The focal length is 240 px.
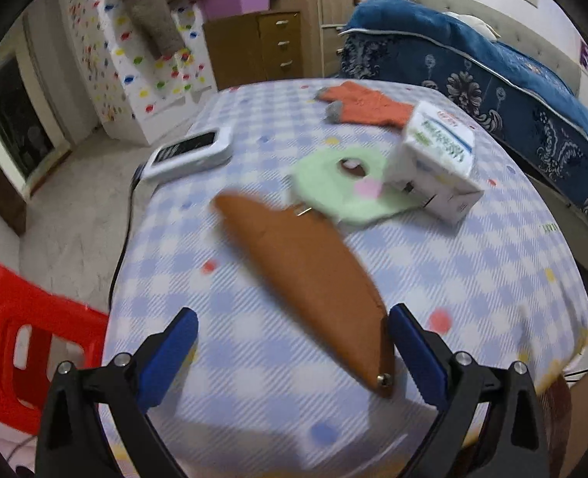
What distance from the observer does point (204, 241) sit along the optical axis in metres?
0.155

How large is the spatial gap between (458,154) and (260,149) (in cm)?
17.7

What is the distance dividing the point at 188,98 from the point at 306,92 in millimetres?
1288

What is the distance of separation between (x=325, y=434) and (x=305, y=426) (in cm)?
1.1

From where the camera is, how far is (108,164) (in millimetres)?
1141

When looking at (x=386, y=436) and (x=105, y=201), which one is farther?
(x=105, y=201)

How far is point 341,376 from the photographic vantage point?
10.0 centimetres

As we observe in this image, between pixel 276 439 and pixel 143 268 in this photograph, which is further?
pixel 143 268

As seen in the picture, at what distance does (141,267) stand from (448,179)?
0.712 ft

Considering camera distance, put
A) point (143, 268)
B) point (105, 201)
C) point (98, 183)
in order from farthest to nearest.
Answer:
point (98, 183) → point (105, 201) → point (143, 268)

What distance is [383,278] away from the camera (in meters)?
0.129

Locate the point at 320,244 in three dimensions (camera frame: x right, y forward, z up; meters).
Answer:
(0.014, 0.131, -0.003)

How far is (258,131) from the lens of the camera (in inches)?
9.42

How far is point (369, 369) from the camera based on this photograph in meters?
0.096

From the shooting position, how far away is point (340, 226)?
15.1 cm

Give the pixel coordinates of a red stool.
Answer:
[23,331]

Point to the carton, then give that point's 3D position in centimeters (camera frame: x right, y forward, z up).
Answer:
[436, 165], at (8.7, 12.2, 4.5)

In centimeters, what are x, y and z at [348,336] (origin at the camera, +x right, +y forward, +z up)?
(2.6, 10.4, -4.6)

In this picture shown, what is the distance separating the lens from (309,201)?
0.149m
